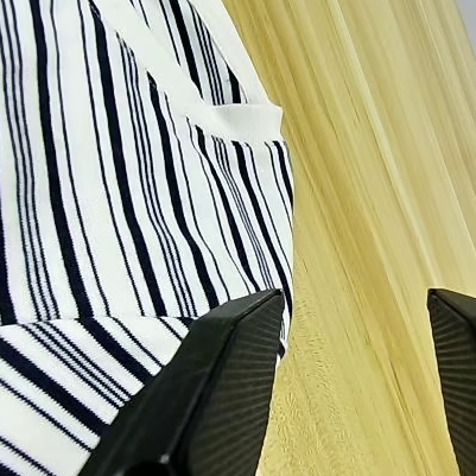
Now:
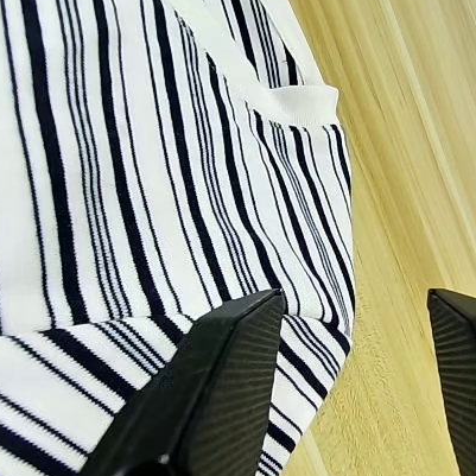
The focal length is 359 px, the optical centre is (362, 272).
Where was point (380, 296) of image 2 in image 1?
[325, 304]
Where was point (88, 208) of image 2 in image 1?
[21, 216]
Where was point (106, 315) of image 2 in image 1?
[33, 316]
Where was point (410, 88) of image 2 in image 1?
[365, 110]
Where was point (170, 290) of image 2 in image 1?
[100, 293]
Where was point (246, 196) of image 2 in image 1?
[185, 205]
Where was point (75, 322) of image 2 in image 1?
[3, 323]
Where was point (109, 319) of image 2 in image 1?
[36, 321]
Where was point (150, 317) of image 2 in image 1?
[77, 319]
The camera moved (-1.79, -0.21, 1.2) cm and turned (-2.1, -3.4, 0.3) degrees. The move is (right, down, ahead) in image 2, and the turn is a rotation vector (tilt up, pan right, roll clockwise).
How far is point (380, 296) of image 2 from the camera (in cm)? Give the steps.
Match in image 1: (325, 304)
Lens distortion: small
With the camera's turn undone = (325, 304) rotated by (2.1, 3.4, -0.3) degrees = (347, 291)
Parallax in x = 347 - 380 = -33 px
Pixels from centre = 347 - 362 = -15 px
Depth = (focal length * move right - pixels from centre * move ahead) / parallax = (359 * (-1.79) - (-15) * 1.2) / (-33) = (-642.61 - (-18)) / (-33) = -624.61 / (-33) = 18.9 cm
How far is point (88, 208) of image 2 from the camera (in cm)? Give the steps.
Match in image 1: (21, 216)
Lens distortion: small
With the camera's turn undone = (21, 216) rotated by (2.1, 3.4, -0.3) degrees = (57, 207)
Parallax in x = 57 - 88 = -31 px
Pixels from centre = 57 - 362 = -305 px
Depth = (focal length * move right - pixels from centre * move ahead) / parallax = (359 * (-1.79) - (-305) * 1.2) / (-31) = (-642.61 - (-366)) / (-31) = -276.61 / (-31) = 8.9 cm
